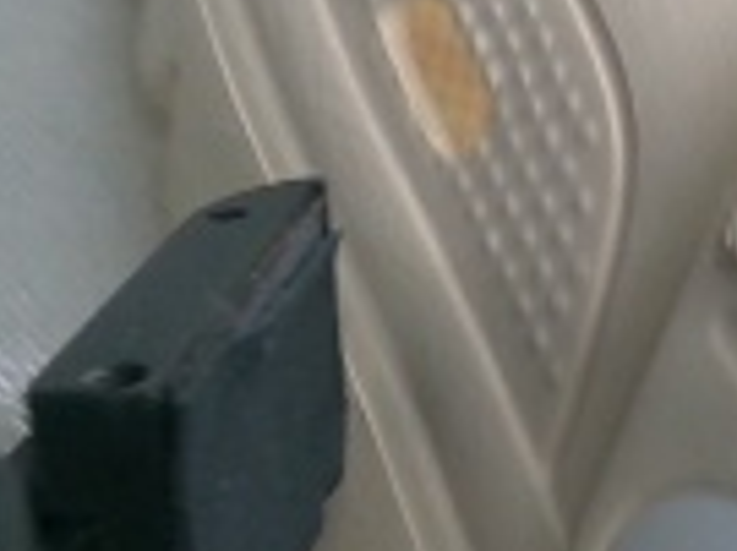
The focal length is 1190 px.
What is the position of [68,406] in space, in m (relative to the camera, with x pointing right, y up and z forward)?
(-0.016, -0.007, 0.072)

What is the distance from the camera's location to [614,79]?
0.315 feet

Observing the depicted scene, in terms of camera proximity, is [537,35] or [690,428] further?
[537,35]

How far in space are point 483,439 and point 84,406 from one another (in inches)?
1.40

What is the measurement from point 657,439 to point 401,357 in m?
0.024

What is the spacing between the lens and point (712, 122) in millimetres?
90

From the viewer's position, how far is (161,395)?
0.071 meters

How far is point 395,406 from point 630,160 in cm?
2.7

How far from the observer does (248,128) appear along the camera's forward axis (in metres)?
0.120

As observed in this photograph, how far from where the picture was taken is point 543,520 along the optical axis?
9.1 cm

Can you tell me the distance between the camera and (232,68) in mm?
123

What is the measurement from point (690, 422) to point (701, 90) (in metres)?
0.028

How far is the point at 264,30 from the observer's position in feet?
0.398

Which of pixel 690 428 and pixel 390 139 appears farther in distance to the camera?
pixel 390 139

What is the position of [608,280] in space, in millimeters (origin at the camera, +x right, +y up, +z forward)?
(19, 0, 92)

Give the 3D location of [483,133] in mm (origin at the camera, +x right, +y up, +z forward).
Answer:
(10, 12, 104)

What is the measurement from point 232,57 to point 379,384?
0.043 m

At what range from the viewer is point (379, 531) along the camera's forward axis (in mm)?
95

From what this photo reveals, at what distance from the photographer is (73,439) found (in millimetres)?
72

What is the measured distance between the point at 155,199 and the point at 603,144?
0.191 ft
